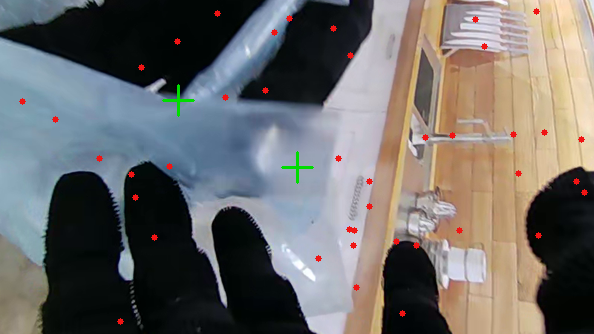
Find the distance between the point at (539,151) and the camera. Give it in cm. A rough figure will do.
59 cm
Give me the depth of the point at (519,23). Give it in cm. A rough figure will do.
77 cm
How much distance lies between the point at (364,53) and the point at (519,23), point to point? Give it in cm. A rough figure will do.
30 cm
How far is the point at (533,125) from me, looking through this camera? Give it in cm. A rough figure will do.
63 cm
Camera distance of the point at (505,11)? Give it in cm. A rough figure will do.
81 cm
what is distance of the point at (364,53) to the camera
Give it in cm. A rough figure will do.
85 cm
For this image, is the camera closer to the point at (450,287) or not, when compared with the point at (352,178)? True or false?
True
